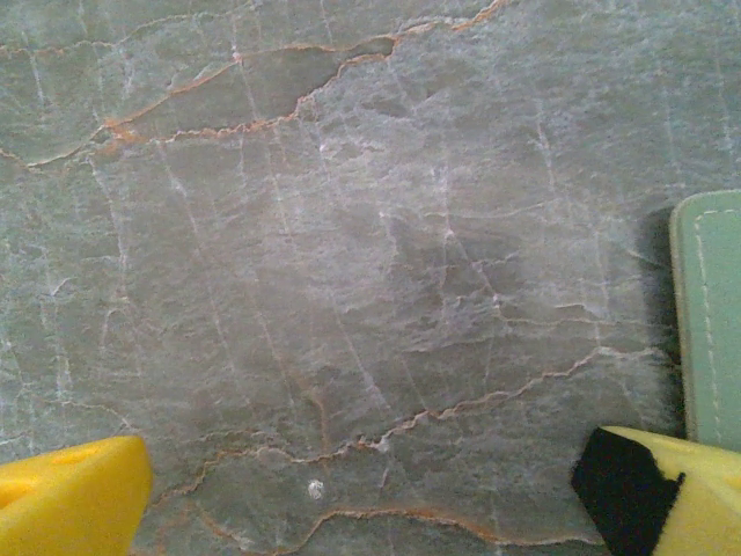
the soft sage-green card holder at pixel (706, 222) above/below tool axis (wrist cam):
44 mm up
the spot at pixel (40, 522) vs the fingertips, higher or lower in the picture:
lower
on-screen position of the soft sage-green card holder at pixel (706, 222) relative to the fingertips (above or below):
above
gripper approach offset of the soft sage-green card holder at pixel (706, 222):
16 mm
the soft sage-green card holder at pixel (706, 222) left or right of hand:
right
